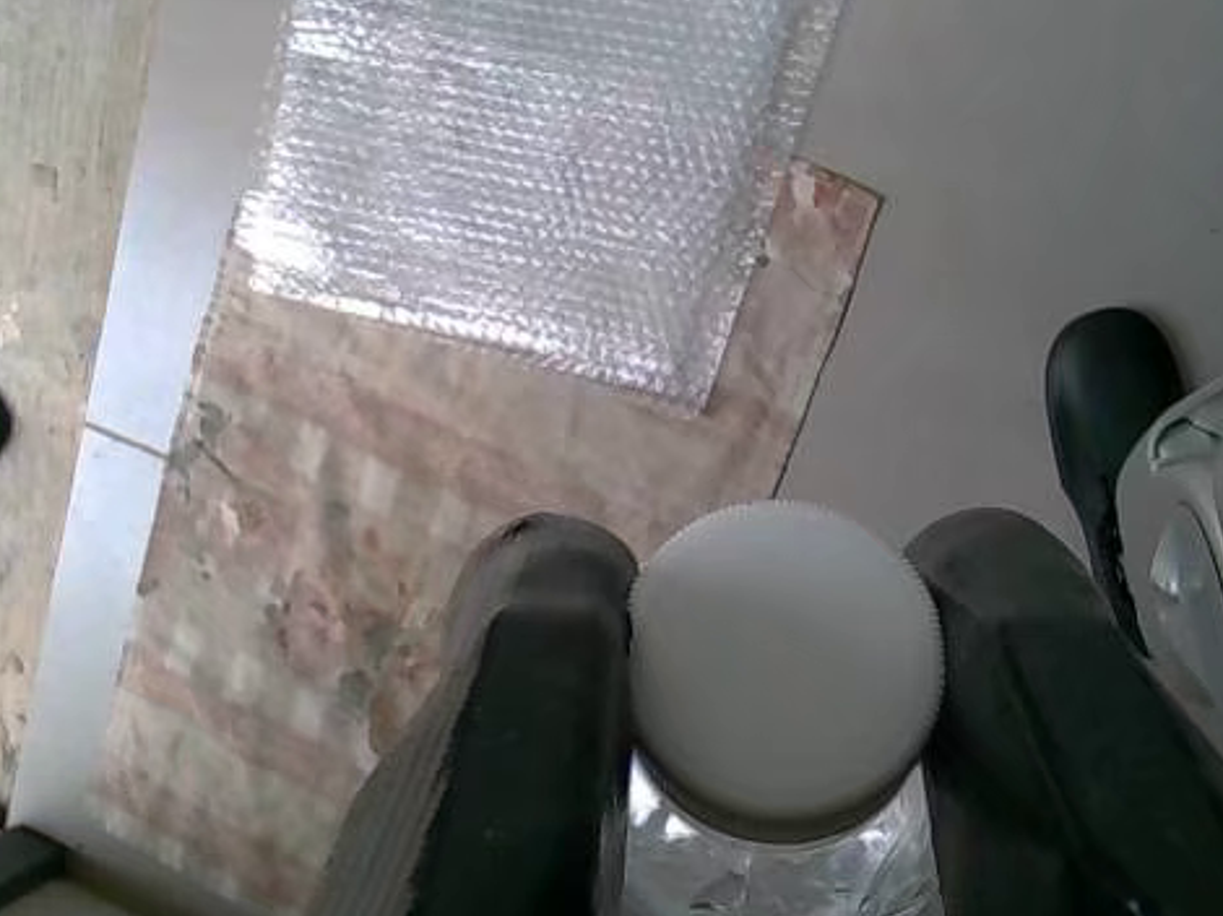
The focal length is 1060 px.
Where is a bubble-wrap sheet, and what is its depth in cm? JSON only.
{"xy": [542, 97], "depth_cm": 60.6}
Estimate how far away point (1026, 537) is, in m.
0.091
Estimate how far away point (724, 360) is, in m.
0.628
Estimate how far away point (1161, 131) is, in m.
0.564
